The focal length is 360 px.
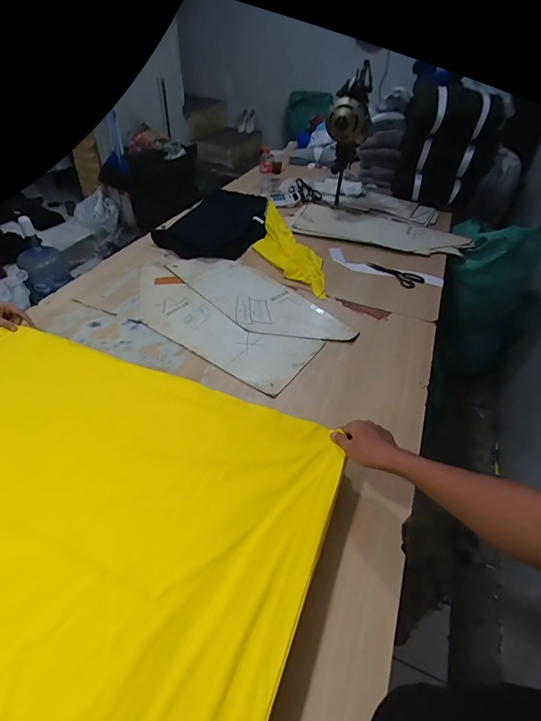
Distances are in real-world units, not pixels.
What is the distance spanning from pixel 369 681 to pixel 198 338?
32.65 inches

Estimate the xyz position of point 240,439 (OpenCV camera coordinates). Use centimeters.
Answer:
(-5.8, 15.3, 70.6)

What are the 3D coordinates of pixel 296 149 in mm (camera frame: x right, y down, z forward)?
(165, -1359, 2343)

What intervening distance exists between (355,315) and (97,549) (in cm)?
90.7

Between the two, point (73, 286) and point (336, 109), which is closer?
point (73, 286)

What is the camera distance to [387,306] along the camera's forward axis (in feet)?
4.18

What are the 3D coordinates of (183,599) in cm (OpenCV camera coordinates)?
(-12.5, 34.5, 52.7)

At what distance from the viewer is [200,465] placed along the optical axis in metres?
0.68

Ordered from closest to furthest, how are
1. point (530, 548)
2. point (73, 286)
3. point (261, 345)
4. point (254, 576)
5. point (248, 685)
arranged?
point (530, 548)
point (248, 685)
point (254, 576)
point (261, 345)
point (73, 286)

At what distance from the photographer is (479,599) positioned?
1284mm

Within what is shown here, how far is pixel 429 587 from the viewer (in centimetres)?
133.7

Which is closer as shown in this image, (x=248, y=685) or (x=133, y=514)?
(x=248, y=685)

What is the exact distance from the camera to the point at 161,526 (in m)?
0.59

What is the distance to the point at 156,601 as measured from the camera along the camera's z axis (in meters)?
0.52

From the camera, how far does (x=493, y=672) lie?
1.11 meters

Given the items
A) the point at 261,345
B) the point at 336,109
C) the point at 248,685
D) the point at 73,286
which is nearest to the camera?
the point at 248,685

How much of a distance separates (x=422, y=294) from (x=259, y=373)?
678mm

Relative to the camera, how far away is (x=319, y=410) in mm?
919

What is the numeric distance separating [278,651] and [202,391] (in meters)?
0.46

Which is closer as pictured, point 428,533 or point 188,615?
point 188,615

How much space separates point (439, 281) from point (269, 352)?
723mm

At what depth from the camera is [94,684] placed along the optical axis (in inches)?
17.70

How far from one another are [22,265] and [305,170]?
1651mm
